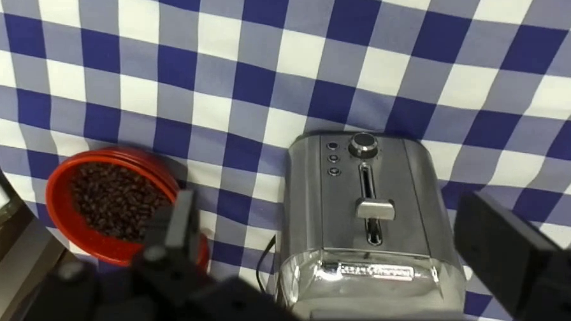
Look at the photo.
The lever at x=376, y=210 is at a depth of 37.5cm.
Looking through the camera, pixel x=423, y=302 is about 36.4cm away.
The estimated distance from the lever at x=376, y=210 to pixel x=423, y=302 is 7.6cm.
The estimated depth of pixel x=433, y=32 from the camera is 43.8cm.
The vector from pixel x=366, y=9 to pixel x=324, y=64 has a length of 6.3cm.
Measured point to point, pixel x=468, y=153 and pixel x=433, y=32 are 13.9cm apart.
Pixel x=366, y=9 is at a depth of 42.8cm.
